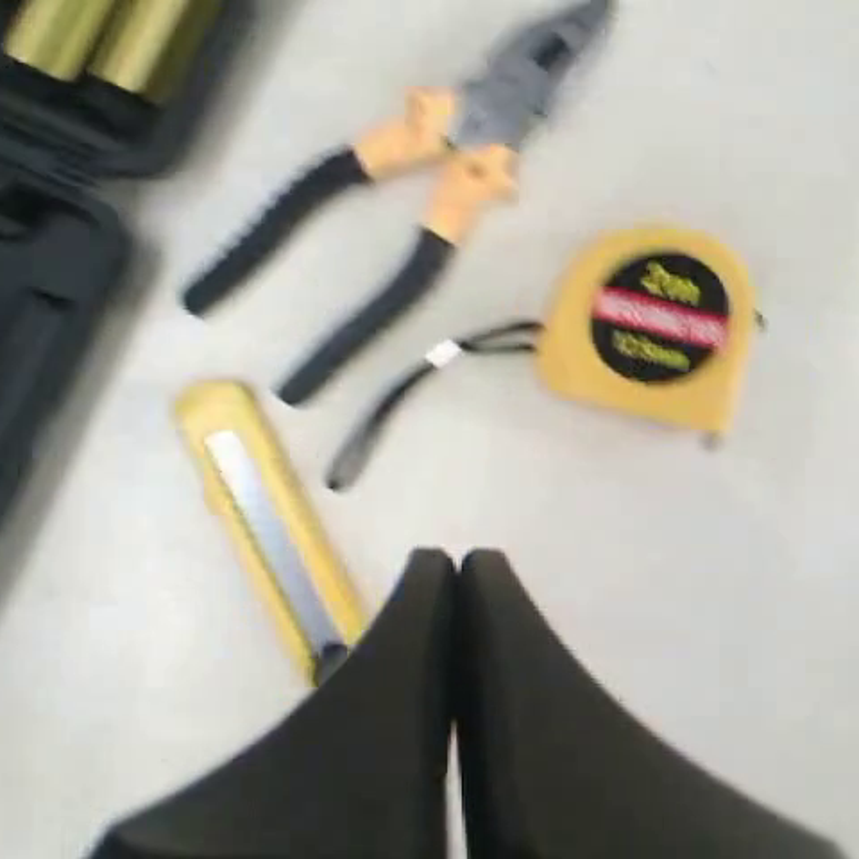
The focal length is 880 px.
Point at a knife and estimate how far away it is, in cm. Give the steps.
Pixel: (269, 519)
Edge pixels: (235, 545), (309, 506)
Size in the image = √((309 - 235)² + (545 - 506)²) = 84 px
True size ≈ 2.5 cm
Distance = focal length × true size / size in the image = 880 × 2.5 / 84 = 26.2 cm
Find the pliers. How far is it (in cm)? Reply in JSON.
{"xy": [467, 187], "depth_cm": 25.7}
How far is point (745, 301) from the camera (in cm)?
25.9
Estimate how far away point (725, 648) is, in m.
0.275
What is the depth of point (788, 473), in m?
0.276
